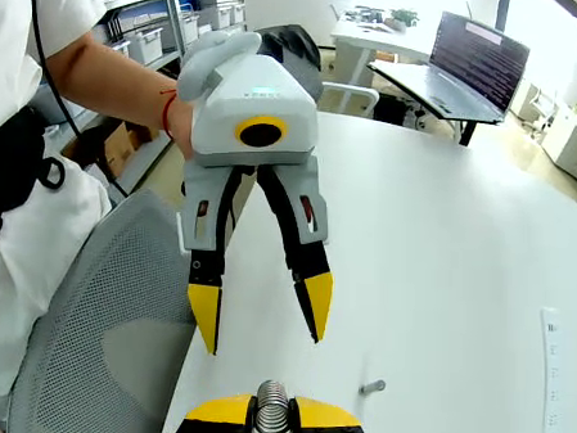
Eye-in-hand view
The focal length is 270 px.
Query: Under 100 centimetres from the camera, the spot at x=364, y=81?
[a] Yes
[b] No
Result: b
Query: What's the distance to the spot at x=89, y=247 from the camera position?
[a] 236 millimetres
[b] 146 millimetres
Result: a
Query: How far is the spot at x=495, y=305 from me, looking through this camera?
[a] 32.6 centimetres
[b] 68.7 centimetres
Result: a
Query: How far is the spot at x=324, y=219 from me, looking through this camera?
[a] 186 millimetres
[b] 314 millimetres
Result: a
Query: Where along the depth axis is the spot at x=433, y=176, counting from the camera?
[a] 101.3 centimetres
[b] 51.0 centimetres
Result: b
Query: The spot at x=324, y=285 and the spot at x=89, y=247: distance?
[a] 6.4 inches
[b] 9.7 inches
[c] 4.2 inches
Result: b
